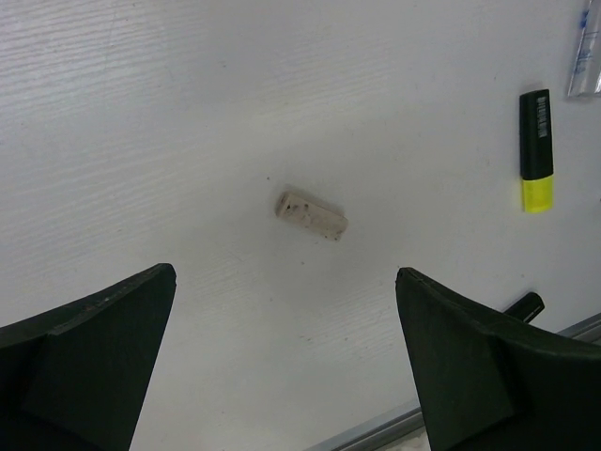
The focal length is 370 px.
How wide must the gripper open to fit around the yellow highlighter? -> 2.5 cm
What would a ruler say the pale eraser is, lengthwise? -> 5.6 cm
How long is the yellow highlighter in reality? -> 10.5 cm
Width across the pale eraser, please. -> 2.0 cm
